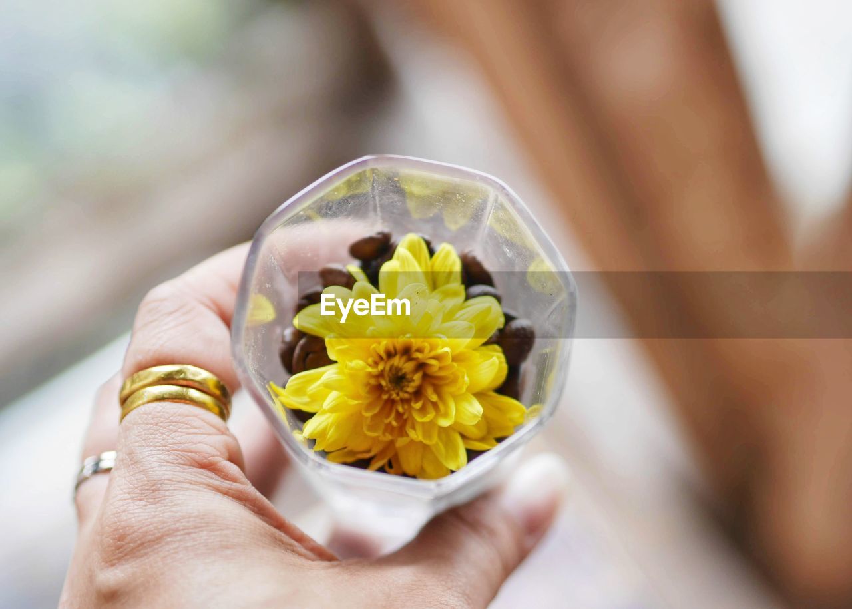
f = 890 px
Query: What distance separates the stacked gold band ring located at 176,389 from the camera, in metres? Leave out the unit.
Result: 0.188
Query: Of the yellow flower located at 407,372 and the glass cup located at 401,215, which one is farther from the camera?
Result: glass cup
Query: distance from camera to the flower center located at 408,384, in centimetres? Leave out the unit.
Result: 15.8
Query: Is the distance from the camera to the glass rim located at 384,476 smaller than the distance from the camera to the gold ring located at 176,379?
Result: Yes.
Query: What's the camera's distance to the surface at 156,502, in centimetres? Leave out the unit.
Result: 17.0
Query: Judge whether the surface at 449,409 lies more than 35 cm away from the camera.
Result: No.
